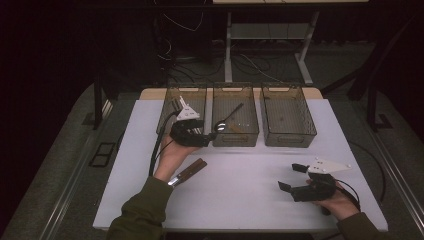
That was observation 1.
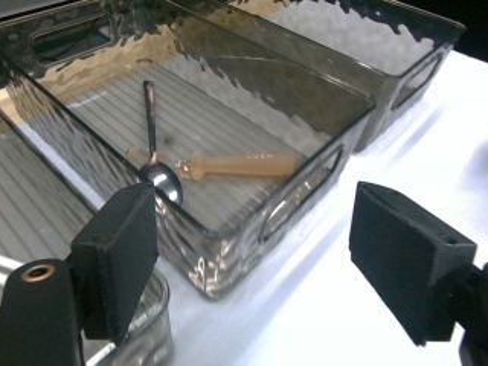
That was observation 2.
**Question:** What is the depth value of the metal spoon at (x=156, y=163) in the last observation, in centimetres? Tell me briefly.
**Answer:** Roughly 25 cm from the viewpoint.

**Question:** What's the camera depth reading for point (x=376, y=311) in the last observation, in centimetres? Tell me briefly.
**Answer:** Estimated at 21 cm.

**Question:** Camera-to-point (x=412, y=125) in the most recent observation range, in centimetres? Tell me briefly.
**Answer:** Around 34 cm.

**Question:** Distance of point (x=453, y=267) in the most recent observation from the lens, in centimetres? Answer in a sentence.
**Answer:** That's 7 cm.

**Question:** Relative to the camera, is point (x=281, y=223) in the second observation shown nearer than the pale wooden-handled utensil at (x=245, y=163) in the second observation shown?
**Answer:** yes

